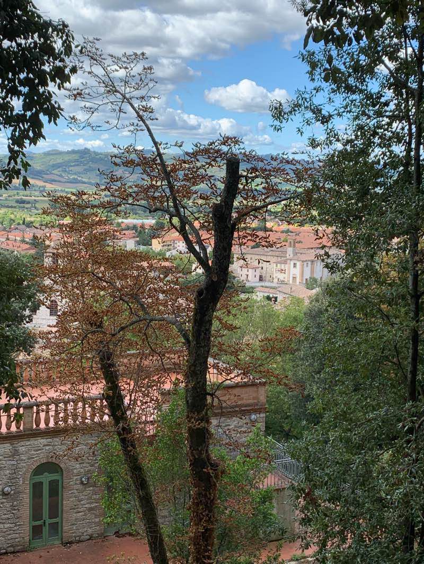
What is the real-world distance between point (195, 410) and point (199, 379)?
1.29 ft

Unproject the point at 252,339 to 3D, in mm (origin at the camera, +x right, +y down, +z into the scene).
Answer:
(2192, 3108, 33000)

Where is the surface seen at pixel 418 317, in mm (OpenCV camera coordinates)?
(2450, 425, 7246)

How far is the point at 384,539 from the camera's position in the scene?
6707mm

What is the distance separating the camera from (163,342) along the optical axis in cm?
967

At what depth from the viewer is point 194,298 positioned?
7328 millimetres

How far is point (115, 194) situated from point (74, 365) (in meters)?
2.96

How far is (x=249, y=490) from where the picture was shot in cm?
1020

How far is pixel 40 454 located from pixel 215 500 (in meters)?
7.15

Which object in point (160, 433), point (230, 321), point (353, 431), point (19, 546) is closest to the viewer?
point (353, 431)

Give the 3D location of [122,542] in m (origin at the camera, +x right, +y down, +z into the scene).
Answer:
(-2.07, 6.06, 14.18)

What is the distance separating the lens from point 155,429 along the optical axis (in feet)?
34.9

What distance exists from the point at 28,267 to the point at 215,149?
3.78 metres

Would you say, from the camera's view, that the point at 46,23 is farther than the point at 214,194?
No

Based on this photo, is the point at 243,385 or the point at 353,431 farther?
the point at 243,385

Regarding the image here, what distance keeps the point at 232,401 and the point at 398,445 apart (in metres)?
8.26

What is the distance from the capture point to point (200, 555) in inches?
308

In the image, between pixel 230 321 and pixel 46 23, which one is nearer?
pixel 46 23

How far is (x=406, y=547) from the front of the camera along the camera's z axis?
674 centimetres

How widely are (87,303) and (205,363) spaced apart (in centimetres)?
294

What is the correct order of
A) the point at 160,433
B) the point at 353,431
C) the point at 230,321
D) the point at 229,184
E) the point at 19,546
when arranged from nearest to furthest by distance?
the point at 229,184
the point at 353,431
the point at 160,433
the point at 19,546
the point at 230,321

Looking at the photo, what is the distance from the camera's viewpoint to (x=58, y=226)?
367 inches

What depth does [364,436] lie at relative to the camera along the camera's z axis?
24.0ft
